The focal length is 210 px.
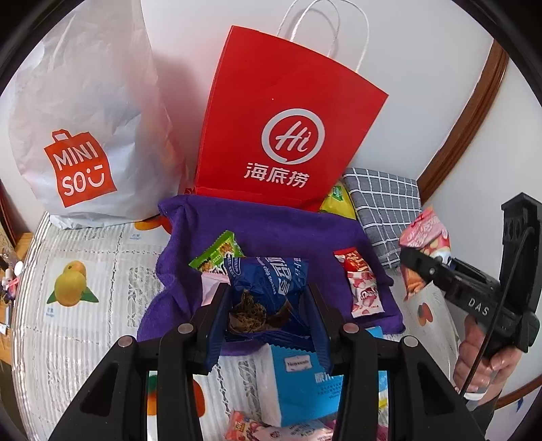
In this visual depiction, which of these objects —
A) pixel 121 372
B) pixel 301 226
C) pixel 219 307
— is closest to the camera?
pixel 121 372

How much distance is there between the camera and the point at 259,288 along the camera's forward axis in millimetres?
112

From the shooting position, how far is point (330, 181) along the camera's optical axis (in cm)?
32.3

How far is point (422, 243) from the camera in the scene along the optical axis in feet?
0.507

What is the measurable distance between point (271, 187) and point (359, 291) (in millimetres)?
209

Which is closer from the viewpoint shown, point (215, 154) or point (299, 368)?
point (299, 368)

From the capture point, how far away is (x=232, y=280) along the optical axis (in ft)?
0.384

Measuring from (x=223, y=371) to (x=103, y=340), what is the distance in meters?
0.141

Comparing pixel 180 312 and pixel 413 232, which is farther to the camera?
pixel 180 312

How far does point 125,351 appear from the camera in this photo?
5.6 cm

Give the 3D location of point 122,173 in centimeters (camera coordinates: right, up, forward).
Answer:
(-15.9, 6.8, 18.3)

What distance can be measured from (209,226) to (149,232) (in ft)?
0.294

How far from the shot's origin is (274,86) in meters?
0.186

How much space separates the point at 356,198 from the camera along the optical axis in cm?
39.4

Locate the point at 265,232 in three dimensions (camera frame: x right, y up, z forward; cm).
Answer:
(-0.3, 0.5, 33.2)

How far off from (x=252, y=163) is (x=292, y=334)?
22.6 centimetres

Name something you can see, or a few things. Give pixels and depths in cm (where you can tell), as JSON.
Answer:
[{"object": "purple cloth", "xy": [271, 231], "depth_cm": 33.8}, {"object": "green snack packet", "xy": [217, 253], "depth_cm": 23.4}, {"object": "blue cookie packet", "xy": [268, 282], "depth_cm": 11.3}, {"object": "red paper bag", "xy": [281, 136], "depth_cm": 24.1}, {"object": "white MINISO bag", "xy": [85, 136]}]

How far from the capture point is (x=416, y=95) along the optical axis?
1.015ft
